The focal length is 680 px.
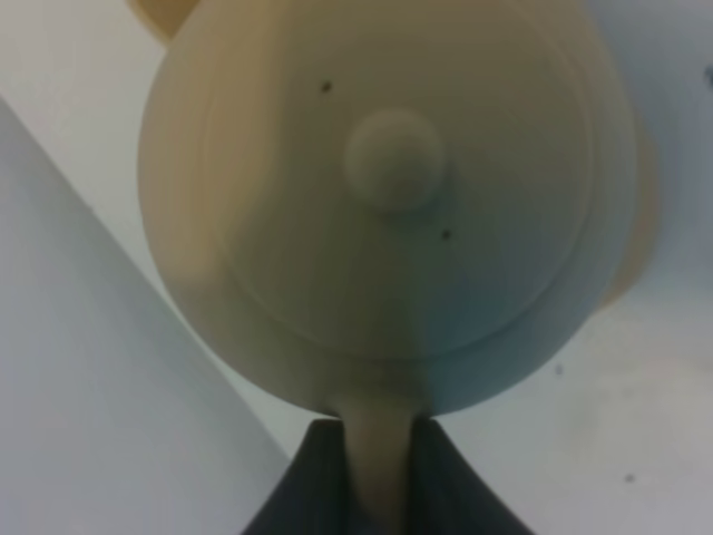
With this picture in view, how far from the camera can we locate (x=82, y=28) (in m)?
0.296

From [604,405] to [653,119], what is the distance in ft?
0.391

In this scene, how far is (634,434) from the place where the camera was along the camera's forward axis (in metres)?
0.255

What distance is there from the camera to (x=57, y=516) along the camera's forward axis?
41.9 centimetres

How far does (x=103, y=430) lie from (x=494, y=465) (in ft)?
0.828

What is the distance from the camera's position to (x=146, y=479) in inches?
17.66

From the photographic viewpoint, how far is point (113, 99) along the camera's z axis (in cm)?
31.9

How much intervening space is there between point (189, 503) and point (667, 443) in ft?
1.075

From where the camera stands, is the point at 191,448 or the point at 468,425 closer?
the point at 468,425

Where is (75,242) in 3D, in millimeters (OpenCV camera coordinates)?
(-170, -13, 414)

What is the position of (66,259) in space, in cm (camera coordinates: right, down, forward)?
(-17.4, -0.3, 41.2)

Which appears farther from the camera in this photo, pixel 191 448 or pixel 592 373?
pixel 191 448

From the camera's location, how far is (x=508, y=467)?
1.024ft

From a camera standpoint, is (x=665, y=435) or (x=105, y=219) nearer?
(x=665, y=435)

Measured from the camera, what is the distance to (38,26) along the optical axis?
1.026ft

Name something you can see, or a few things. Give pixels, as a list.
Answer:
- brown teapot (390, 211)

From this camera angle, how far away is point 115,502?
1.435 ft

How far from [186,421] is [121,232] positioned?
5.66 inches
